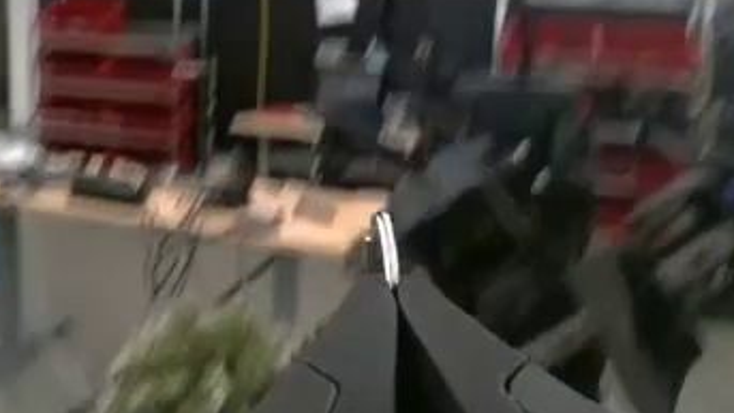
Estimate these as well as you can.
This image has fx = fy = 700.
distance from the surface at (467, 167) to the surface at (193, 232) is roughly 5.8ft
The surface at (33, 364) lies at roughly 8.9ft from the camera.
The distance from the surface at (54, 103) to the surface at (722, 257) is 17.3ft.
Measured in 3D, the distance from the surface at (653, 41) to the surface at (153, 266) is 10.6ft.
